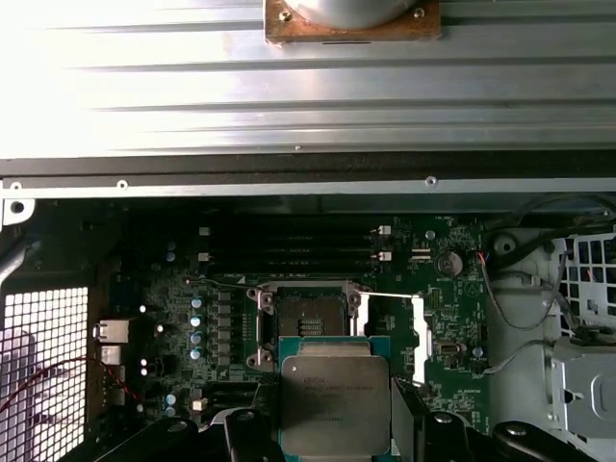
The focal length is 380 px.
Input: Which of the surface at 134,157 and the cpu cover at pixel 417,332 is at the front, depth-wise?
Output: surface at 134,157
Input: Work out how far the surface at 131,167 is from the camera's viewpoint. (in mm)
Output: 170
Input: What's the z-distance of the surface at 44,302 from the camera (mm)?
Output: 237
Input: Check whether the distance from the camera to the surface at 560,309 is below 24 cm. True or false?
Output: False.
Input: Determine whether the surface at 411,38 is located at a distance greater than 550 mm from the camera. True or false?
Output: False.
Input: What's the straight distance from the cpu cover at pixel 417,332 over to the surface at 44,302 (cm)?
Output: 26.6
